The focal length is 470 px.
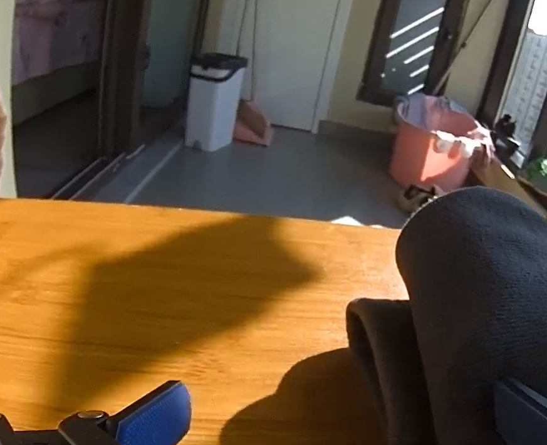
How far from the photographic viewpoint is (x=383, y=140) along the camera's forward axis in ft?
7.859

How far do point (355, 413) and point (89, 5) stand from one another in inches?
89.56

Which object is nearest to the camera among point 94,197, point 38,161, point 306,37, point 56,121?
point 94,197

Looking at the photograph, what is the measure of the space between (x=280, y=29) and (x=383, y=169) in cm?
87.1

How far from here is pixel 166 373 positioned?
197 mm

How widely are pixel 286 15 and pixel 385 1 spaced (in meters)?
0.507

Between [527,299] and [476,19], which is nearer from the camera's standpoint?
[527,299]

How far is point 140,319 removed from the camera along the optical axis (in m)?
0.226

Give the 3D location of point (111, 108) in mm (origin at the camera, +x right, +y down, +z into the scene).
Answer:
(-573, -405, 1555)

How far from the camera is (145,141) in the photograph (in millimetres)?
1869

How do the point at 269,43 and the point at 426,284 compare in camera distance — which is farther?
the point at 269,43

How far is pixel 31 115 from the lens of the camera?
188.4cm

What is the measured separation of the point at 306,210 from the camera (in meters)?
1.640

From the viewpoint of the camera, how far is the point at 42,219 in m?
0.297

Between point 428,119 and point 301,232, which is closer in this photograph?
point 301,232

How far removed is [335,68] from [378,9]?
1.272 ft

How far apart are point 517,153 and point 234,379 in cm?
204.3

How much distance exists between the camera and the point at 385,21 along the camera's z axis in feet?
7.273

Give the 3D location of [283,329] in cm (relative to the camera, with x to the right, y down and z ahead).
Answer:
(0.5, 5.4, 23.5)

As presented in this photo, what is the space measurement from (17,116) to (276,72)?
4.130 ft

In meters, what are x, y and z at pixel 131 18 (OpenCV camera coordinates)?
(-0.487, -0.685, 1.422)

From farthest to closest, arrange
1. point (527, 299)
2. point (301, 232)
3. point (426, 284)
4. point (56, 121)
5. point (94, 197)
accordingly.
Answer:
1. point (56, 121)
2. point (94, 197)
3. point (301, 232)
4. point (426, 284)
5. point (527, 299)

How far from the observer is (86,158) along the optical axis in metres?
1.623
